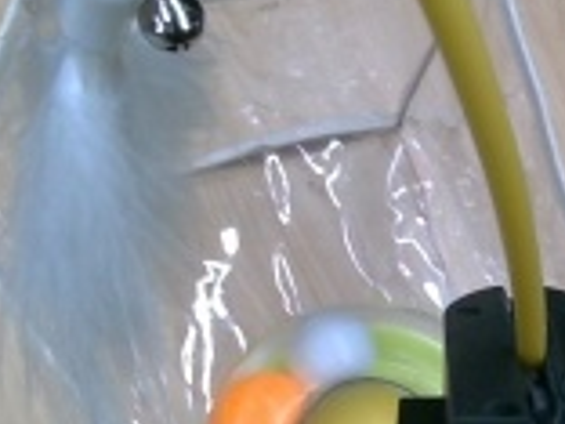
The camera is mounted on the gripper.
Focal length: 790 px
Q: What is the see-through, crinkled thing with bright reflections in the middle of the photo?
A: It is a clear plastic sheet or wrapping.
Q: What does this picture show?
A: A pale fluffy feather-like item with a shiny metallic ball beside it, a clear plastic sheet, a round colourful object and a curved yellow piece set in a black part are seen over a light wood-look surface.
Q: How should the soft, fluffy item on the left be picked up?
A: Grip it gently near its narrow top end so the soft fibres aren't crushed or pulled out.
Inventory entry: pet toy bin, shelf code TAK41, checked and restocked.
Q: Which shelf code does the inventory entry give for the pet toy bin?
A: The shelf code is TAK41.
Q: Camera distance of the white feather located at (77,208), in cm?
A: 47 cm from the camera.
